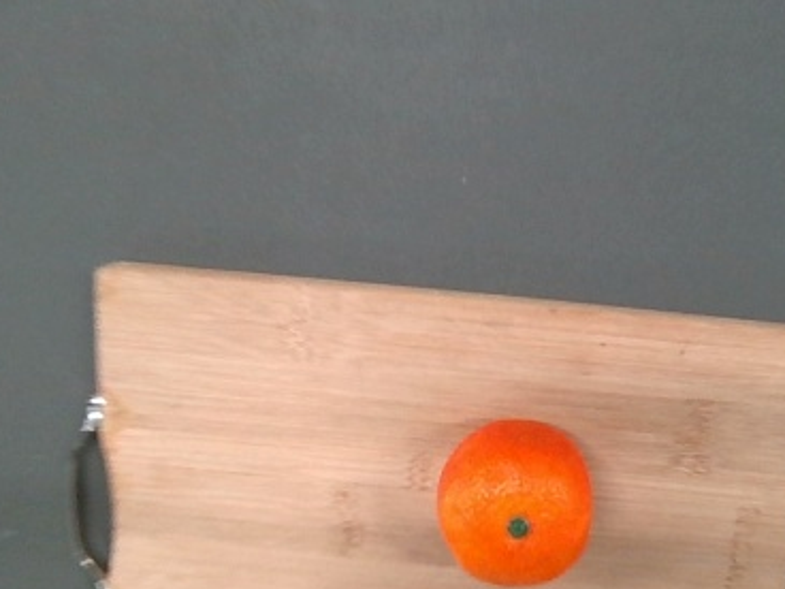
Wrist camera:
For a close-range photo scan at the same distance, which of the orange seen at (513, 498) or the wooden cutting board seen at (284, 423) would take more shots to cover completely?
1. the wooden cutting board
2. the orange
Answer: 1
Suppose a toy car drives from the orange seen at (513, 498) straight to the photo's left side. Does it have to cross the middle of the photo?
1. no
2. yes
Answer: 2
